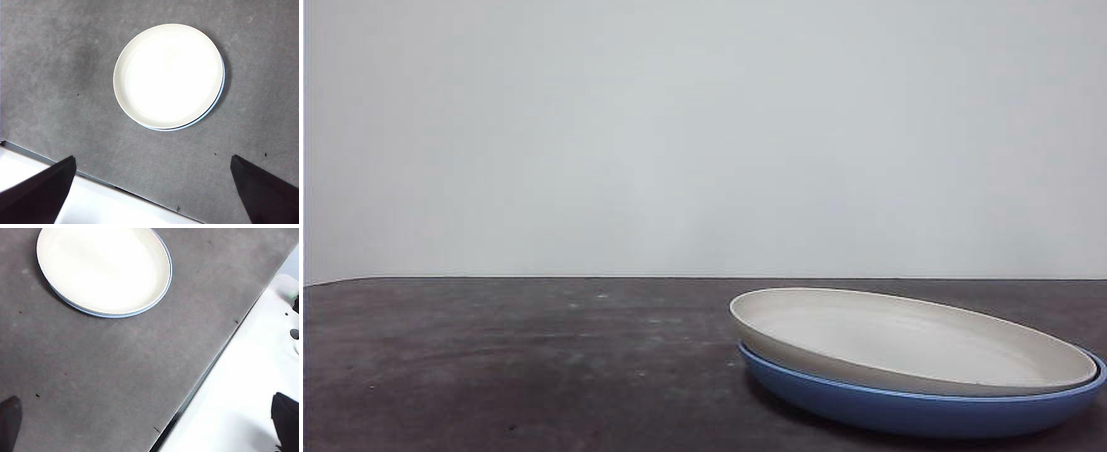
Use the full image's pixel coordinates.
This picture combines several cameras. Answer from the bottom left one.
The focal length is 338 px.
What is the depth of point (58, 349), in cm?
46.4
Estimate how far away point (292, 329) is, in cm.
56.6
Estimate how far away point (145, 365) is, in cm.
48.2
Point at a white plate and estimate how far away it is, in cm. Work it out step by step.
Position in the image: (103, 259)
Endpoints: (41, 231), (166, 293)
Apparent size = √((166 - 41)² + (293 - 231)²) = 140 px
True size ≈ 21.3 cm
Depth = focal length × true size / apparent size = 338 × 21.3 / 140 = 51.4 cm
